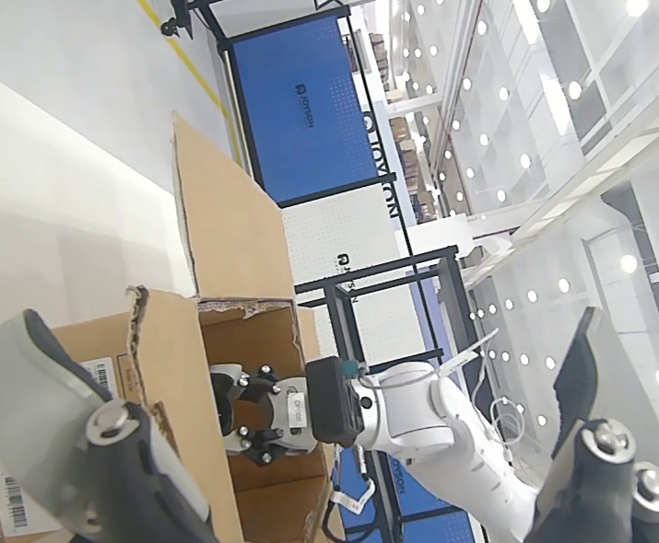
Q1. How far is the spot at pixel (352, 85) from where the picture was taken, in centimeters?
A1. It's about 371.8 centimeters away.

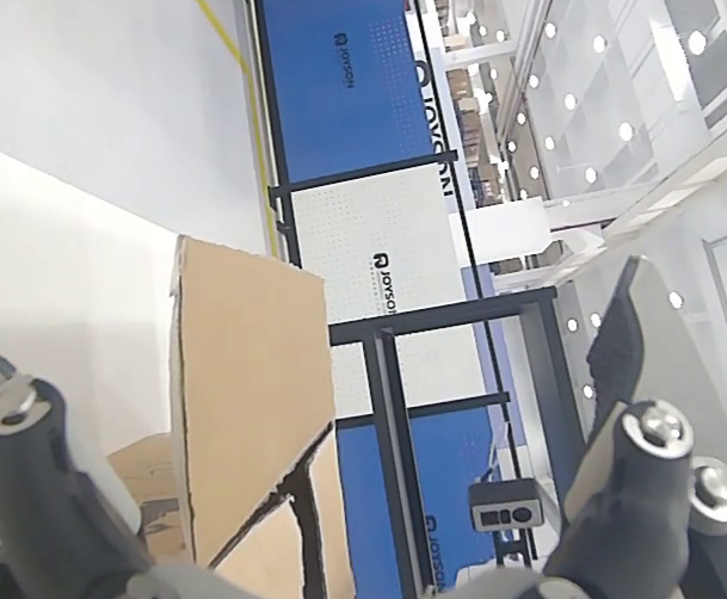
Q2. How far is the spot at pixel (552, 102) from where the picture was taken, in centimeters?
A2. It's about 597.5 centimeters away.

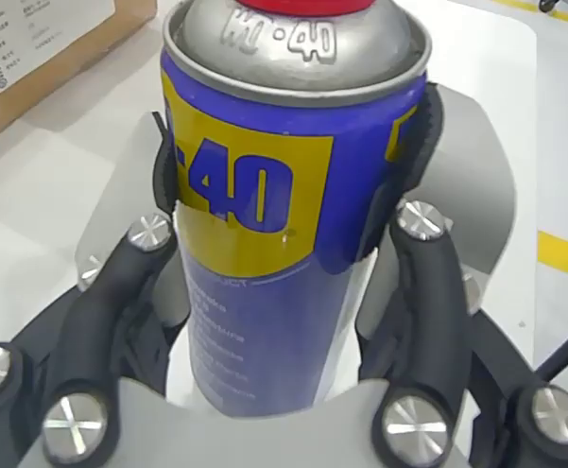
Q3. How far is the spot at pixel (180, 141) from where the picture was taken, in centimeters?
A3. It's about 10.2 centimeters away.

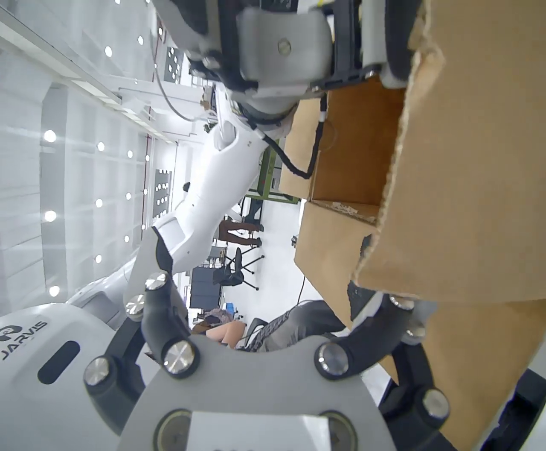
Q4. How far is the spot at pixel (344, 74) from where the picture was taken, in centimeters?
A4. It's about 11.8 centimeters away.

